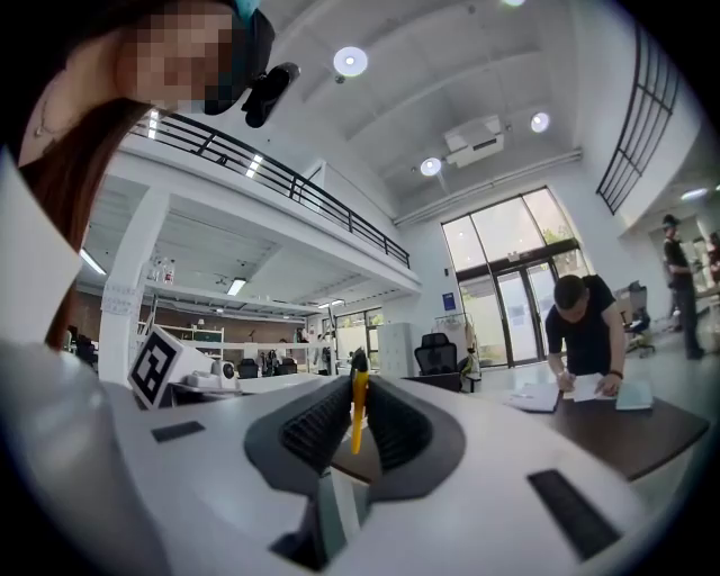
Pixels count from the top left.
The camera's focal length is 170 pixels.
### Give the depth of the point at (365,273) relative to the camera.
299 cm

### Please report the distance between the lens and the point at (320,152).
321 cm

### Less than 800 cm between the lens and the point at (348,281)?
Yes

### How much distance separates the camera from the point at (501,228)?
369 cm

